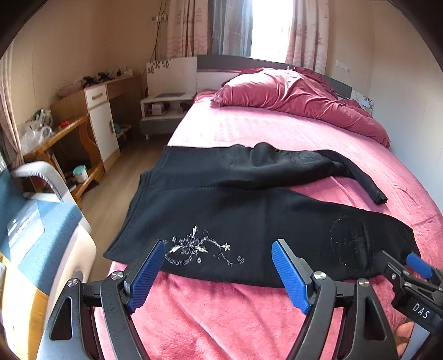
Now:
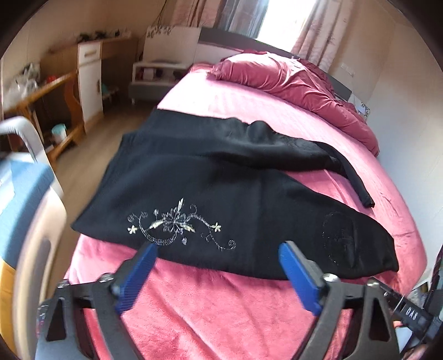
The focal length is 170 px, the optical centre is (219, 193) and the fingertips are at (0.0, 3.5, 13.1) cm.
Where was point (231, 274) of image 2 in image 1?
[242, 285]
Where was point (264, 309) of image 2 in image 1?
[273, 314]
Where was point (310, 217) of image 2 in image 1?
[316, 226]
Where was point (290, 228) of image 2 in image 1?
[296, 239]
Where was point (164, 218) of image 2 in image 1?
[181, 243]
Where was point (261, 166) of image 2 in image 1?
[265, 186]
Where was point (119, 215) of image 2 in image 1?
[143, 244]
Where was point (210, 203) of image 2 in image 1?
[220, 226]
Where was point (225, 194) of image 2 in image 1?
[233, 217]
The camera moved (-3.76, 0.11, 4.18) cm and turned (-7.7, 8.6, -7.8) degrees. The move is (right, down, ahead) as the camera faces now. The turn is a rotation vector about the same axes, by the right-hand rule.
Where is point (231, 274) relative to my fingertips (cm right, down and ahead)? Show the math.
Match in image 1: (242, 285)
Lens distortion: large, but it mostly cancels out here
With the camera's turn undone = (242, 285) rotated by (7.7, -8.6, 7.8) degrees = (205, 257)
Parallax in x = 205 - 231 = -26 px
Pixels from centre = 205 - 219 = -14 px
Depth = (focal length * move right - pixels from centre * move ahead) / parallax = (170 * (-3.76) - (-14) * 4.18) / (-26) = (-639.2 - (-58.52)) / (-26) = -580.68 / (-26) = 22.3 cm
Right of the camera ~ 1.7 cm
Down from the camera ~ 11.5 cm
Offset = (right, down, depth) - fingertips = (1.7, 11.5, 22.3) - (0.0, 3.5, 13.1) = (1.7, 8.0, 9.2) cm
Between the fingers? no
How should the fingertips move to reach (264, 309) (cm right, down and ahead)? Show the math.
Match in image 1: (273, 314)
Lens distortion: large, but it mostly cancels out here
With the camera's turn undone = (273, 314) rotated by (7.7, -8.6, 7.8) degrees = (229, 284)
Parallax in x = 229 - 264 = -35 px
Pixels from centre = 229 - 219 = 10 px
Depth = (focal length * move right - pixels from centre * move ahead) / parallax = (170 * (-3.76) - 10 * 4.18) / (-35) = (-639.2 - 41.8) / (-35) = -681 / (-35) = 19.5 cm
Right of the camera ~ 6.4 cm
Down from the camera ~ 16.6 cm
Offset = (right, down, depth) - fingertips = (6.4, 16.6, 19.5) - (0.0, 3.5, 13.1) = (6.4, 13.1, 6.4) cm
Between the fingers? no
